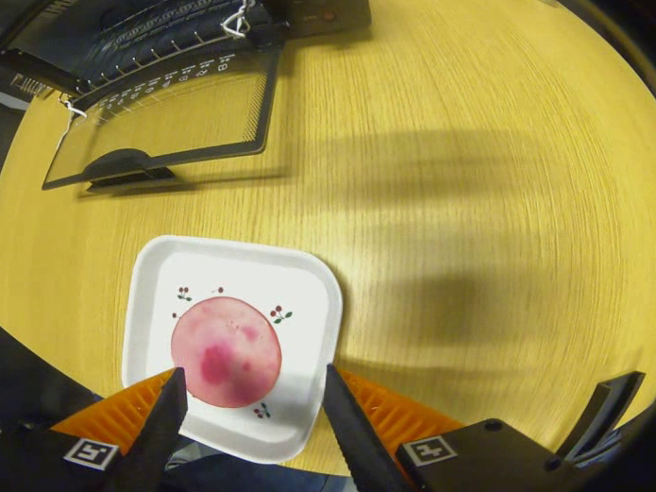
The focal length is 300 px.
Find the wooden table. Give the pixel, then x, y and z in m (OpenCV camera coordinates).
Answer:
(478,187), at (0.096, -0.041, 0.170)

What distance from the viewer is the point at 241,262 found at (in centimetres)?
19.2

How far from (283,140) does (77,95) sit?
24.9cm

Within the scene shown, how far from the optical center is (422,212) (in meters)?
0.177

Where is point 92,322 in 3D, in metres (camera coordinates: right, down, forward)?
(-0.218, 0.086, 0.216)

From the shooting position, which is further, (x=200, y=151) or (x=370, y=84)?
(x=370, y=84)

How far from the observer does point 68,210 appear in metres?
0.244

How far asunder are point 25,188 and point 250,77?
42.5 centimetres

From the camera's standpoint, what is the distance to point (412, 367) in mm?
167

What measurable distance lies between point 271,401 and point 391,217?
0.508 ft

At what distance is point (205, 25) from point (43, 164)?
33.9 cm

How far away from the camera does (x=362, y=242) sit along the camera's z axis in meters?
0.183

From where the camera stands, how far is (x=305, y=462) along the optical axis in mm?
165

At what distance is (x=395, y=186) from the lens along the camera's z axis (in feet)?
0.595

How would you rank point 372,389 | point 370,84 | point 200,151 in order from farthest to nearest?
point 370,84 > point 200,151 > point 372,389

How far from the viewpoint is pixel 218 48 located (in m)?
0.175

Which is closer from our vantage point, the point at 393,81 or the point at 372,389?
the point at 372,389

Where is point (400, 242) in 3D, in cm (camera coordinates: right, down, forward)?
(4.4, -0.3, 17.8)

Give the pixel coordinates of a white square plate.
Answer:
(308, 300)
